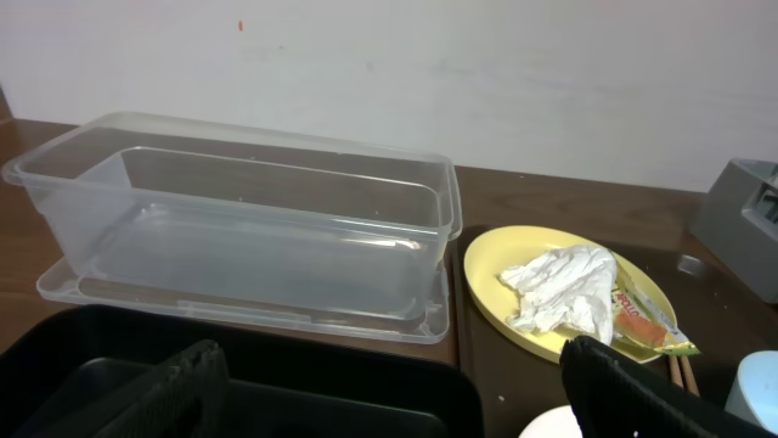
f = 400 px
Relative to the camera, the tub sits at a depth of two hundred sixty-nine millimetres.
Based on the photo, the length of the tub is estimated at three hundred two millimetres.
